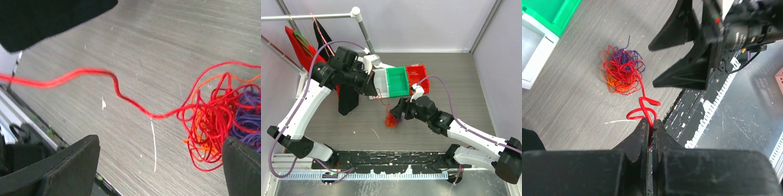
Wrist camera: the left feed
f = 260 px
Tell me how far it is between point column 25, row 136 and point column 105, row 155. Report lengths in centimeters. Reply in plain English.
Taking depth into account, point column 25, row 136 and point column 105, row 155 are 22.6 cm apart.

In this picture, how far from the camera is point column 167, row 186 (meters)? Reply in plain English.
From where the picture was taken, point column 167, row 186 is about 0.322 m away.

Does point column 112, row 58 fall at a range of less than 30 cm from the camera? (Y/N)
N

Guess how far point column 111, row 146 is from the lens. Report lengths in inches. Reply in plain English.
The estimated depth of point column 111, row 146 from the camera is 15.7 in.

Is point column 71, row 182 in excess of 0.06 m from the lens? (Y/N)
Y

